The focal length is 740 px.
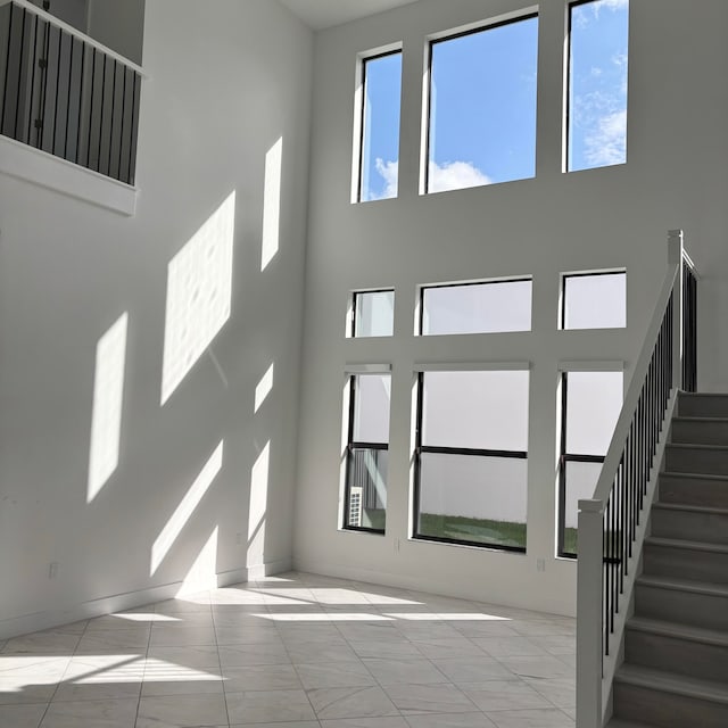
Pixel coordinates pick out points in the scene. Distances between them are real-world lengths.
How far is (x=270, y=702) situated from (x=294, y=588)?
2.92 m

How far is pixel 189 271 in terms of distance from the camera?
6.68m

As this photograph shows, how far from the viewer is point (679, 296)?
506cm

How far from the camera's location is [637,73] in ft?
20.9

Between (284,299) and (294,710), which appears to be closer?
(294,710)

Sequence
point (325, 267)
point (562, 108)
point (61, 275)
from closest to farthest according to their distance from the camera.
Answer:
1. point (61, 275)
2. point (562, 108)
3. point (325, 267)

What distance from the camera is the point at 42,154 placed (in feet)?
17.4

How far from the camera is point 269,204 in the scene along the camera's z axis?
25.2 ft

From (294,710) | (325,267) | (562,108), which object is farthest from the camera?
(325,267)

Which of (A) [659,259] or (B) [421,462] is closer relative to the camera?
(A) [659,259]

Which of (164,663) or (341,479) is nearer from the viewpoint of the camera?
(164,663)

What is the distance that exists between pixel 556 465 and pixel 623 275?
175 cm

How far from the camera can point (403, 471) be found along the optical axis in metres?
7.31

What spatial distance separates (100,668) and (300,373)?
4028mm

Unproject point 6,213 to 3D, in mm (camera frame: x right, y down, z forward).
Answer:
(-2474, -1042, 5109)

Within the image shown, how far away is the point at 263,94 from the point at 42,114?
236cm

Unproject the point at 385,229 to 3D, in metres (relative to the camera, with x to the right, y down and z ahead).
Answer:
(0.22, -1.40, 7.66)

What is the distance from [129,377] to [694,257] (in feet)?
15.4

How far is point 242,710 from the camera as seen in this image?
400 cm

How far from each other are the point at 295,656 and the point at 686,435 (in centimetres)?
296

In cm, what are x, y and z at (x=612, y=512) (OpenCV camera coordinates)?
(120, 72, 357)

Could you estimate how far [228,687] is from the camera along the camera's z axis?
171 inches

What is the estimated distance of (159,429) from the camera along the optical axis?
636 cm
